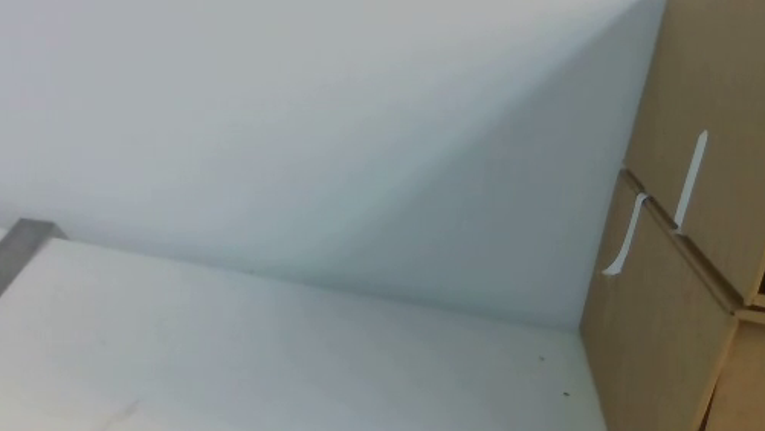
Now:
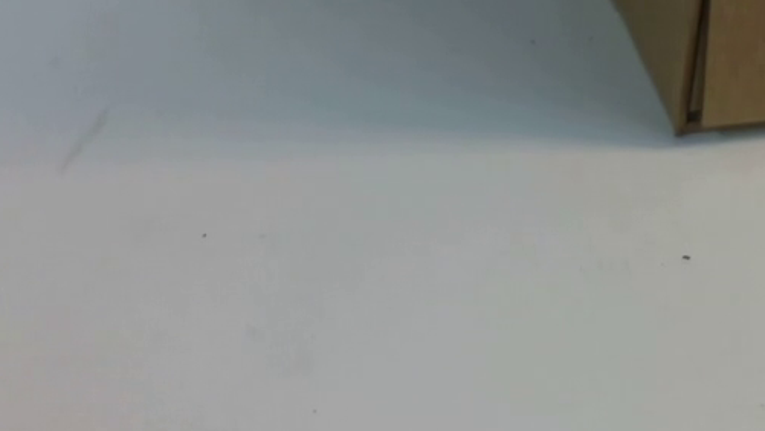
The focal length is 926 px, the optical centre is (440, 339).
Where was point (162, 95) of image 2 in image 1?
[191, 402]
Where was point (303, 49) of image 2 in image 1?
[327, 393]
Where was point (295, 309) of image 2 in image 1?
out of view
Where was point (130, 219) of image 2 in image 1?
out of view
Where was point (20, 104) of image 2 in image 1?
[59, 376]
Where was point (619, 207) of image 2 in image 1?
out of view
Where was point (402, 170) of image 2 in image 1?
out of view
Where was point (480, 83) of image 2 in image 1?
out of view
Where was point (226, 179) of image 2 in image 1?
out of view
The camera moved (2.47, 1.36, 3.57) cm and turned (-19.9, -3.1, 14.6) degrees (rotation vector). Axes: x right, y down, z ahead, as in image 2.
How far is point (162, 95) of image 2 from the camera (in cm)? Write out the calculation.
Match in image 1: (191, 402)
Lens distortion: small
With the camera's turn undone = (191, 402) rotated by (19.9, 3.1, -14.6) degrees = (221, 135)
Disparity in x = 221 - 162 = 59 px
Pixels from centre = 221 - 440 = -219 px
Depth = (focal length · move right - pixels from centre · move ahead) / disparity = (926 · 2.47 - (-219) · 3.57) / 59 = (2287.22 - (-781.83)) / 59 = 3069.05 / 59 = 52.0 cm
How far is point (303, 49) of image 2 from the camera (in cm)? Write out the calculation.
Match in image 1: (327, 393)
Lens distortion: small
With the camera's turn undone = (327, 393) rotated by (19.9, 3.1, -14.6) degrees = (350, 90)
Disparity in x = 350 - 303 = 47 px
Pixels from centre = 350 - 440 = -90 px
Depth = (focal length · move right - pixels from centre · move ahead) / disparity = (926 · 2.47 - (-90) · 3.57) / 47 = (2287.22 - (-321.3)) / 47 = 2608.52 / 47 = 55.5 cm
